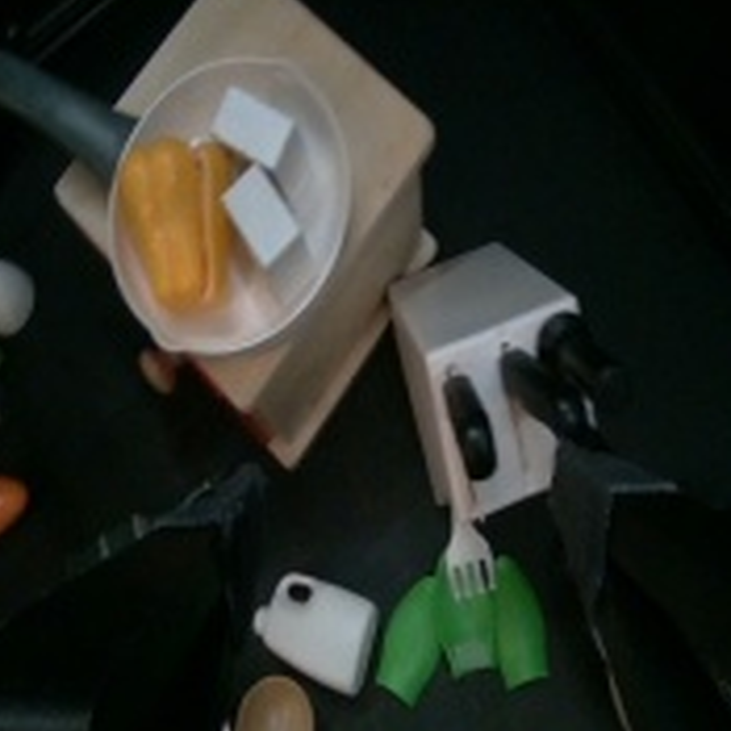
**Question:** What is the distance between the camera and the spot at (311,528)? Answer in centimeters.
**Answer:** 42.2

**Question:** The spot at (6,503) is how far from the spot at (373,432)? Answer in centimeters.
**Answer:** 24.2

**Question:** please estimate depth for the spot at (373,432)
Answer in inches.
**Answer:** 17.2

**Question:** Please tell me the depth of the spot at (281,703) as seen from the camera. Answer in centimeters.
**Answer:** 37.4

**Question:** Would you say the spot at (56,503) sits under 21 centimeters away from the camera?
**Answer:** No

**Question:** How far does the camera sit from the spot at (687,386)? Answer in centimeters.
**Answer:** 42.5

